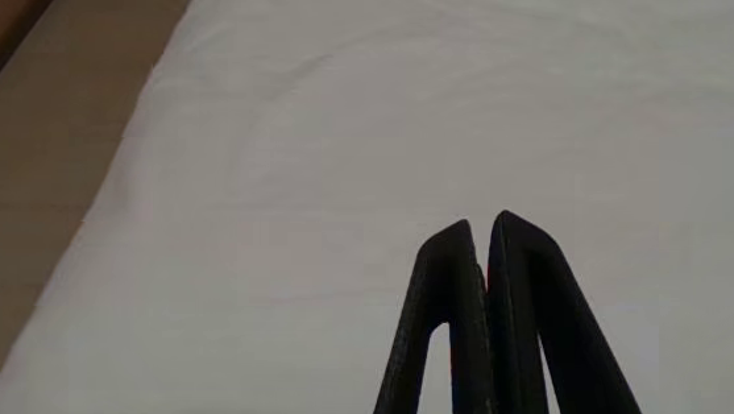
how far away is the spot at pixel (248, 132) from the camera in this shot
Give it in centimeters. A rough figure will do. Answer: About 60 cm.
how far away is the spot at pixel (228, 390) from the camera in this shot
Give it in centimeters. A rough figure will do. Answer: About 45 cm.
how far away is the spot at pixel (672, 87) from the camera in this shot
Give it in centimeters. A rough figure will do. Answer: About 62 cm.
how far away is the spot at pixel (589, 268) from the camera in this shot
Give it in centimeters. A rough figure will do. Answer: About 48 cm.
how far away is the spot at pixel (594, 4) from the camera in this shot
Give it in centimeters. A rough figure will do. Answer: About 73 cm.
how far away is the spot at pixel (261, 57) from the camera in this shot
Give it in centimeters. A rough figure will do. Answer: About 69 cm.
